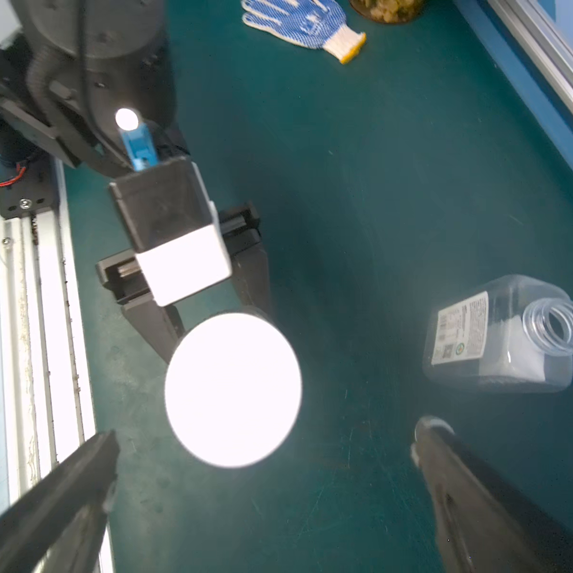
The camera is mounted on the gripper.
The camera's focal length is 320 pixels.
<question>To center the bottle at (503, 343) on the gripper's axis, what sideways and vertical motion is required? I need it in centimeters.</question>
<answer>Right 19 centimeters / down 8 centimeters.</answer>
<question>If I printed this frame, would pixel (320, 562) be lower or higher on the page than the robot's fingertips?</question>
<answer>Lower.</answer>
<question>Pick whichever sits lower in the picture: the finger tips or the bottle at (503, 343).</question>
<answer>The finger tips.</answer>
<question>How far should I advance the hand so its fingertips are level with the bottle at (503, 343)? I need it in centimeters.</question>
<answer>Around 15 centimeters.</answer>
